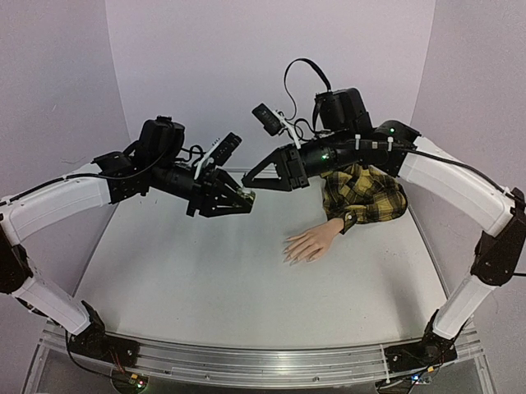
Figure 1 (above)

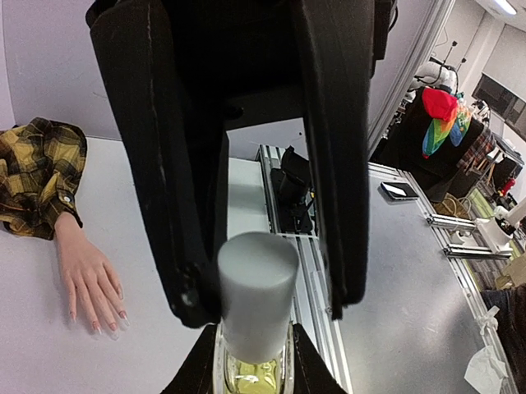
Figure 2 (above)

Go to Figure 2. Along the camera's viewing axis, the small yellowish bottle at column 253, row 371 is 6.3 cm out.
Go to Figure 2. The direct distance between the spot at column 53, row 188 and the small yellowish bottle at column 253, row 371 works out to 53.6 cm.
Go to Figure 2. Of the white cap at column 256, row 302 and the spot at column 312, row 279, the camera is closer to the white cap at column 256, row 302.
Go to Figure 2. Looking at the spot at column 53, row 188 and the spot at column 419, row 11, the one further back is the spot at column 419, row 11.
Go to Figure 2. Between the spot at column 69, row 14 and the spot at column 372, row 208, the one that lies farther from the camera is the spot at column 372, row 208.
